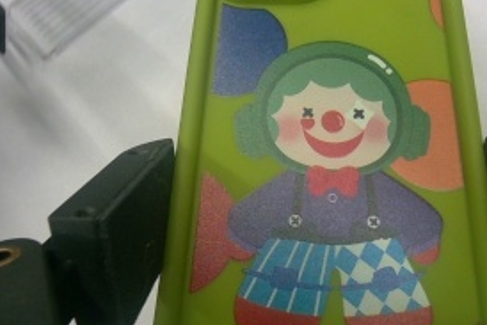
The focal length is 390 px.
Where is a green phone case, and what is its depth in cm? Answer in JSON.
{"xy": [327, 178], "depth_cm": 8.6}
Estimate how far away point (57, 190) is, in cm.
22.6
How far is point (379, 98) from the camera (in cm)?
9.2
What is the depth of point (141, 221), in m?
0.072
